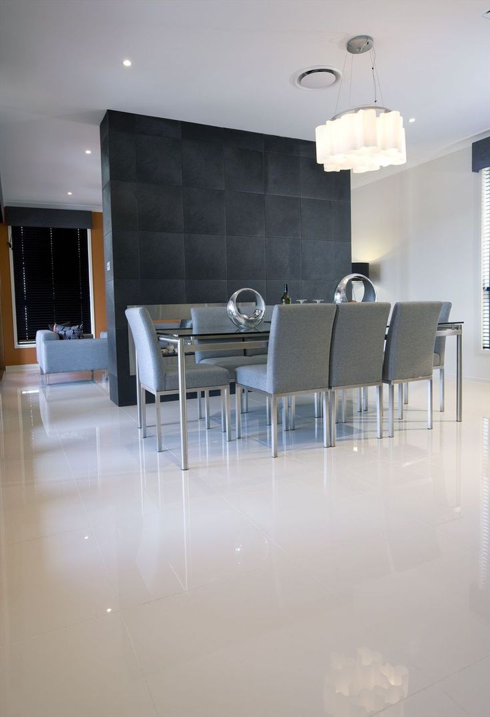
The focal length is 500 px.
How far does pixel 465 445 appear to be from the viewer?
3090 millimetres

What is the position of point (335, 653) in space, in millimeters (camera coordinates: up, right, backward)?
(-734, 224, -1248)

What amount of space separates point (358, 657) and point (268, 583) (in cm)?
41

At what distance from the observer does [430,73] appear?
391cm

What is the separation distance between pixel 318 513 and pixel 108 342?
11.4 ft

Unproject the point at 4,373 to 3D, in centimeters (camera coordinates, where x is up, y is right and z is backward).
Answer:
(-23, -380, -792)

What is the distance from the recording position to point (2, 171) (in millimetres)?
6395

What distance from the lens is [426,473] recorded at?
102 inches

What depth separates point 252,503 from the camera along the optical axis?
2.24 meters

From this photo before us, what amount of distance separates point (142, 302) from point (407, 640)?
391 cm

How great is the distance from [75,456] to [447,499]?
212 centimetres

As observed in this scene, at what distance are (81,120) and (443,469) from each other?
4374mm

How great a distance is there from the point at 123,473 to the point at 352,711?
188 centimetres

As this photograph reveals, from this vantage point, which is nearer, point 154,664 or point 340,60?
point 154,664

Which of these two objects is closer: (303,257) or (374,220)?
(303,257)

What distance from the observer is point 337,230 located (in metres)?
5.84

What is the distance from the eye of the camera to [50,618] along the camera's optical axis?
143cm

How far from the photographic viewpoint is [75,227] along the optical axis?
850 cm

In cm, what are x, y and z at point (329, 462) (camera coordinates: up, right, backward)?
(-59, 47, -283)

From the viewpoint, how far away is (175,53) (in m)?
3.49

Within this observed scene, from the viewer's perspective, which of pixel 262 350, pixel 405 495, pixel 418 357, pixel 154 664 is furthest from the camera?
pixel 262 350

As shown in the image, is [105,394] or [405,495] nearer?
[405,495]

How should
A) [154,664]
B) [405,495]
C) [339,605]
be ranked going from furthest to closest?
[405,495]
[339,605]
[154,664]
